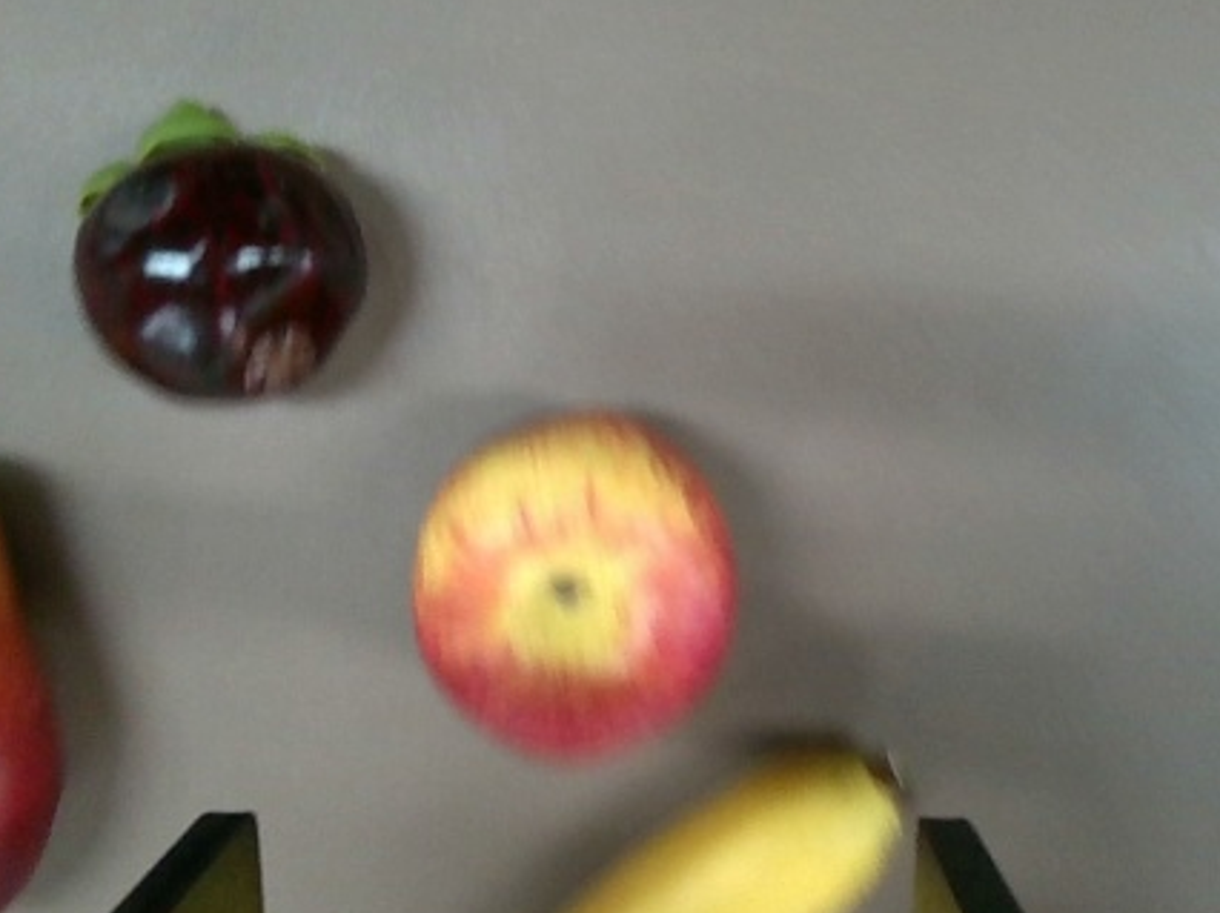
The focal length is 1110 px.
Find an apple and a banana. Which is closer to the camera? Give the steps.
Apple: pixel (574, 576), depth ≈ 22.4 cm
Banana: pixel (757, 874), depth ≈ 26.2 cm
Depths: 22.4 < 26.2
Closer: apple
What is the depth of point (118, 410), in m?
0.282
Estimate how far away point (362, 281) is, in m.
0.249
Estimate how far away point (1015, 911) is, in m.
0.125
